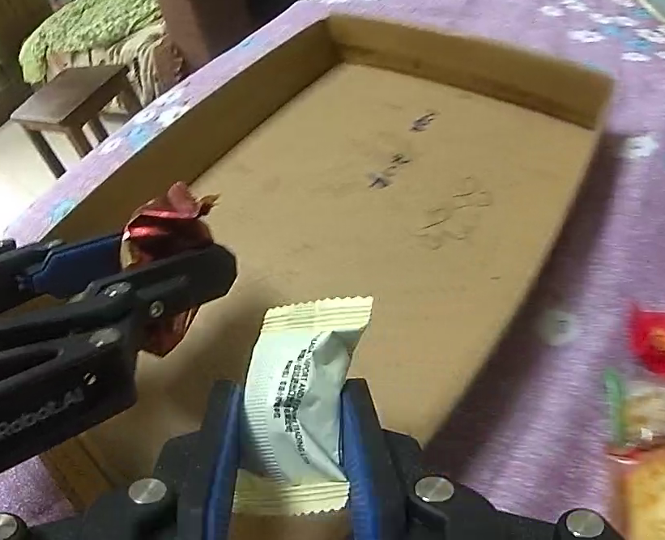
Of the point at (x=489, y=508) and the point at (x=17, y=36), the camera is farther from the point at (x=17, y=36).
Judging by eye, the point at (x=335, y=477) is 10.5cm from the camera.
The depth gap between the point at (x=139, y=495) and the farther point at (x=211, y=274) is 8.6cm.
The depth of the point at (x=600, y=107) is 23.8cm.
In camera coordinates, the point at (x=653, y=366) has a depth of 15.6cm.
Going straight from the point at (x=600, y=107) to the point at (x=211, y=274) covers 22.4cm.
